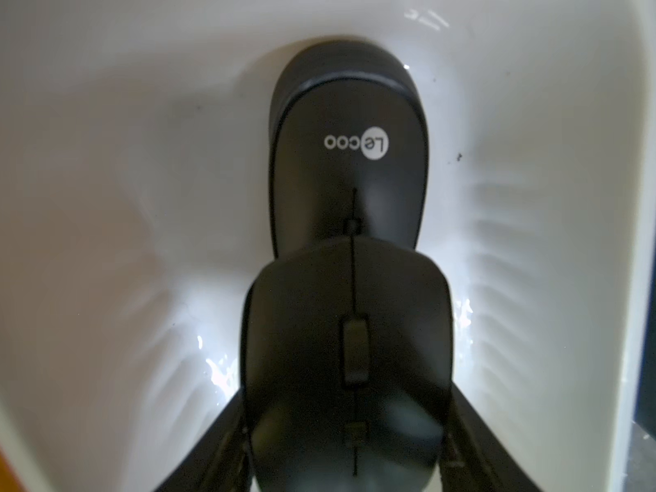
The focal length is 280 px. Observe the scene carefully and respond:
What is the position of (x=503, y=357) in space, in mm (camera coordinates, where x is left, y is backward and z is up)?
(-84, -128, -50)

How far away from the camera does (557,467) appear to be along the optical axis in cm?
11.2

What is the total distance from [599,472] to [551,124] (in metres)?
0.11

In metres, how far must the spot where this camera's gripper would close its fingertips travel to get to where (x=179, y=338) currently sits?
0.08

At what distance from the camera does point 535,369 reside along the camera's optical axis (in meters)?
0.11

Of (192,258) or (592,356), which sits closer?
(592,356)

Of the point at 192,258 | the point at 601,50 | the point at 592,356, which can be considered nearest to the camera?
the point at 601,50

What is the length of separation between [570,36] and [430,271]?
2.46 inches

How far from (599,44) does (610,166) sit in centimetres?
2.7

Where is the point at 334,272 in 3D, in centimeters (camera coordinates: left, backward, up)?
(-0.2, -7.0, -0.6)

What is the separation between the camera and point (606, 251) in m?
0.07

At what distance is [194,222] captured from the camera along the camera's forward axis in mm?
118

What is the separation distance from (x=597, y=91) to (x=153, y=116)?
134mm

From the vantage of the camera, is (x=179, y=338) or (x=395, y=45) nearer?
(x=395, y=45)

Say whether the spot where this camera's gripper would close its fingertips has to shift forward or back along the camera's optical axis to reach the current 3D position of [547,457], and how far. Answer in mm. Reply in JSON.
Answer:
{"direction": "forward", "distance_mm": 20}

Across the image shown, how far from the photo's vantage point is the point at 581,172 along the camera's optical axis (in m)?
0.07

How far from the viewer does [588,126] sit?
0.07 m

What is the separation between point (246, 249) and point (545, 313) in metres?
0.12

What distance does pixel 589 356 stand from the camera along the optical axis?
0.09 metres

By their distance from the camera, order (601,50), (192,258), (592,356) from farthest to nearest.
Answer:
1. (192,258)
2. (592,356)
3. (601,50)

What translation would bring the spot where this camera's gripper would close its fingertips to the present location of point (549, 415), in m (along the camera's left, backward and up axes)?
(-0.085, -0.012, -0.016)

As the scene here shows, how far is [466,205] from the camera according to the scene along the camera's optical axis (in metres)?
0.12

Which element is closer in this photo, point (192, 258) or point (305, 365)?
point (305, 365)

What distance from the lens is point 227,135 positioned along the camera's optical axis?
109 mm

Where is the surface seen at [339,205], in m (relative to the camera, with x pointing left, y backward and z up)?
(-0.004, -0.093, 0.013)

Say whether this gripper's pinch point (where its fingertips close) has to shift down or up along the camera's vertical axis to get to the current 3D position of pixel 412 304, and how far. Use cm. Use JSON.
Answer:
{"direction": "up", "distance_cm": 3.4}
